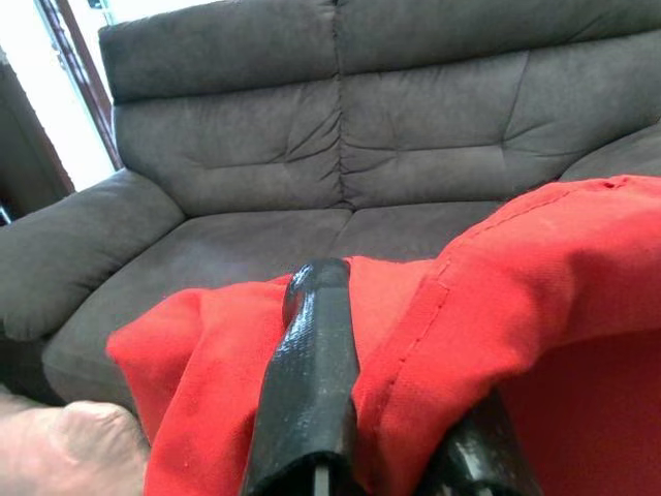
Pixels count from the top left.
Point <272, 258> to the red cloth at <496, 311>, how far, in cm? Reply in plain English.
As the crow flies, point <272, 258> to the red cloth at <496, 311> is 81.1cm.

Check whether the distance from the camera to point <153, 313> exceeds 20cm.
No.

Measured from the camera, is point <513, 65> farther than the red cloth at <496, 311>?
Yes.

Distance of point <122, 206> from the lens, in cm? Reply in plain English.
Point <122, 206> appears at a camera distance of 105.1cm.

